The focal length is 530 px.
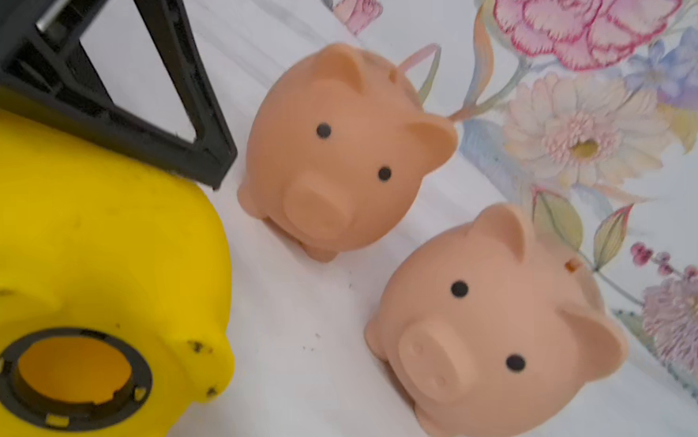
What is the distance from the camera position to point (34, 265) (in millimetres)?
112

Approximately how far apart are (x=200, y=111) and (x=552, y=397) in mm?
197

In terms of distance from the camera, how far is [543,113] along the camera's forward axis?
58.2 cm

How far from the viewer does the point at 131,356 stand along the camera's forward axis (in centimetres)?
13.6

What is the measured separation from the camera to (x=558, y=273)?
0.879 ft

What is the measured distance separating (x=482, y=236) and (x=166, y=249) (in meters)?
0.179

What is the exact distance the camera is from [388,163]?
0.277m

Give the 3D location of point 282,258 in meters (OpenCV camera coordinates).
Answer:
(-0.042, 0.023, 0.319)

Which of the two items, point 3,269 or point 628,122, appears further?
point 628,122

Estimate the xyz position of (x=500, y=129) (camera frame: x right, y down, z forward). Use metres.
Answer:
(0.150, -0.085, 0.604)

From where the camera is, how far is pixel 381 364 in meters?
0.316

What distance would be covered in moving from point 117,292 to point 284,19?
45.2 centimetres

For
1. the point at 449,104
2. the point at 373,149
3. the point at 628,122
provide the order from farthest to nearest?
1. the point at 449,104
2. the point at 628,122
3. the point at 373,149

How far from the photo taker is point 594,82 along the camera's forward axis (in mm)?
560

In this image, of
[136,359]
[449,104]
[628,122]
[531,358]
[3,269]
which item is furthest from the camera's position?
[449,104]

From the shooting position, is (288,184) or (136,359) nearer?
(136,359)

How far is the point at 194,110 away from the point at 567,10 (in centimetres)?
49.1

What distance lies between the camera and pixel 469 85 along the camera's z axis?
609mm

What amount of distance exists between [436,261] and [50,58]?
20.6 cm

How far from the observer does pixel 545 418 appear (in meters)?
0.267

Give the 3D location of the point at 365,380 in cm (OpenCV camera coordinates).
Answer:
(0.6, 8.5, 30.1)

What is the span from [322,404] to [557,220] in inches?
15.95

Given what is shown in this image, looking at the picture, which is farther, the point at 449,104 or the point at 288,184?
the point at 449,104
